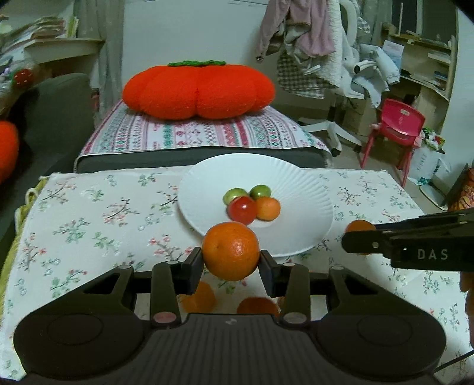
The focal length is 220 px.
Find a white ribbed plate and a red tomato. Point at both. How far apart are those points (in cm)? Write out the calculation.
White ribbed plate: at (303, 222), depth: about 28.8 cm
Red tomato: at (242, 209), depth: about 28.0 cm
Gap across the image: about 8.5 cm
Depth gap = 28.8 - 28.0 = 0.8 cm
Straight-line distance = sqrt(gap across the image^2 + depth gap^2) = sqrt(8.5^2 + 0.8^2) = 8.5 cm
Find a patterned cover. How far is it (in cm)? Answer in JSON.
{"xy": [88, 224], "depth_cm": 26.6}
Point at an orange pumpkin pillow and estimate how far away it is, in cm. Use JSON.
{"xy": [175, 91], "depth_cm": 37.7}
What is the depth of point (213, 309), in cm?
20.6
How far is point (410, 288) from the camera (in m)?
0.23
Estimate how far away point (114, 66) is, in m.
1.33
